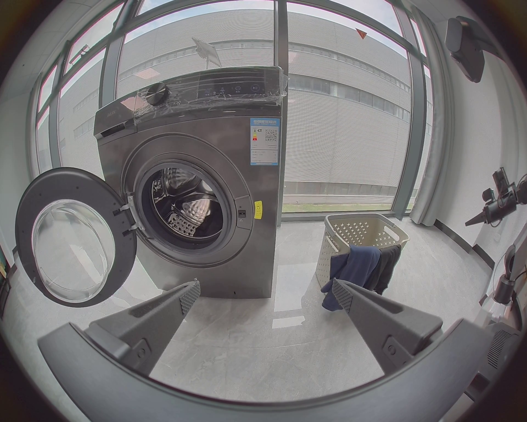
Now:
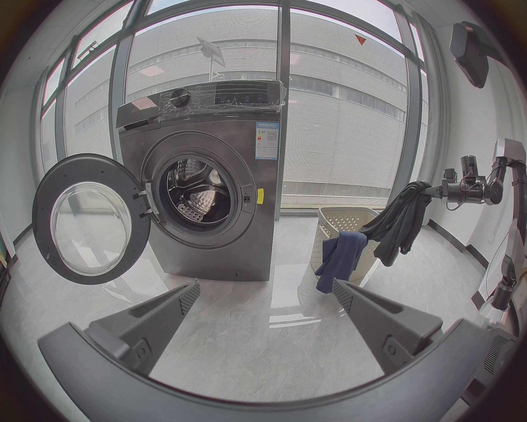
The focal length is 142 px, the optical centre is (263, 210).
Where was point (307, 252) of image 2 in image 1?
[312, 262]
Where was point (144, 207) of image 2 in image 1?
[127, 223]
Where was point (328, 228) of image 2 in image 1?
[337, 241]
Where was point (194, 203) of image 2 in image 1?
[187, 212]
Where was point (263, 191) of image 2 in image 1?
[262, 203]
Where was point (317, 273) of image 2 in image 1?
[324, 289]
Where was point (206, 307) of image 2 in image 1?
[203, 328]
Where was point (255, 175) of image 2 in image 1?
[251, 184]
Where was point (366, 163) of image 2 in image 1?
[371, 163]
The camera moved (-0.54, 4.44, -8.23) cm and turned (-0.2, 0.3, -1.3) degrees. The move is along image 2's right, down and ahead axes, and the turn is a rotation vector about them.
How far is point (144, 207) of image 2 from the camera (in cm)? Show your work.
In image 1: (127, 223)
Lens distortion: too large to triangulate
Depth by eye ~ 43.5 cm
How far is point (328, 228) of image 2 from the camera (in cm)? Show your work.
In image 1: (337, 241)
Lens distortion: too large to triangulate
Depth by eye ~ 58.8 cm
